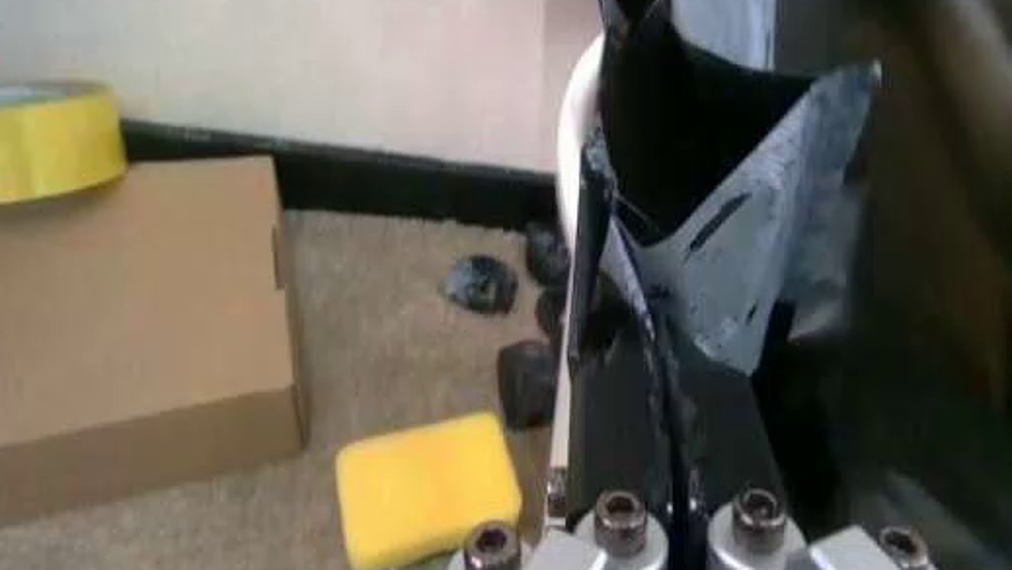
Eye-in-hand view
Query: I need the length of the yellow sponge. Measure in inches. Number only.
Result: 4.5
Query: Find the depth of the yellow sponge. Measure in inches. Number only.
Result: 16.4
